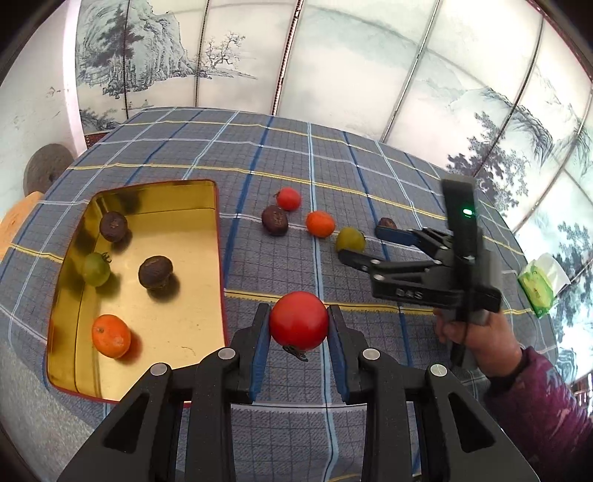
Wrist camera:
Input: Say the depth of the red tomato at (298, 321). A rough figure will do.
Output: Roughly 101 millimeters
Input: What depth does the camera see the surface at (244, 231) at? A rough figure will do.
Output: Roughly 276 millimeters
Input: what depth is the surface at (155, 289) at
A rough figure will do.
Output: Roughly 203 millimeters
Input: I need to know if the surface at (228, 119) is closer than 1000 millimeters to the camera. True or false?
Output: True
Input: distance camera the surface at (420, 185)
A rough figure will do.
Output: Roughly 492 millimeters
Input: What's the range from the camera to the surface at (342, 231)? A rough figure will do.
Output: Roughly 276 millimeters
